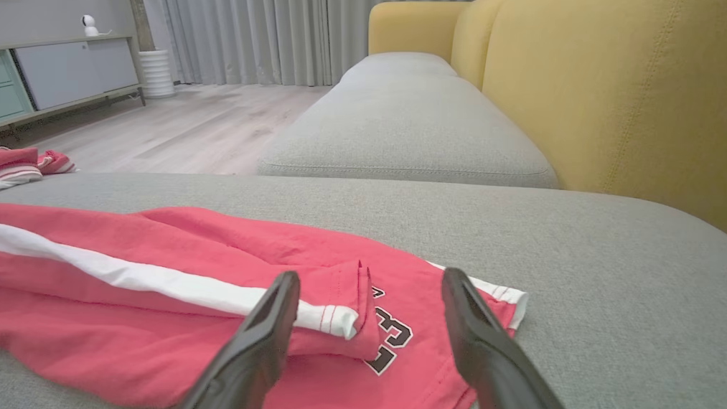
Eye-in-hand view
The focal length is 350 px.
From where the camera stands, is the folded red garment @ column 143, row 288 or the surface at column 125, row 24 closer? folded red garment @ column 143, row 288
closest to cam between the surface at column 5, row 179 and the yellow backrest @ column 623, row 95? surface at column 5, row 179
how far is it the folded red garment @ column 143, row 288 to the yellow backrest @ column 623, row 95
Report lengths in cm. 63.5
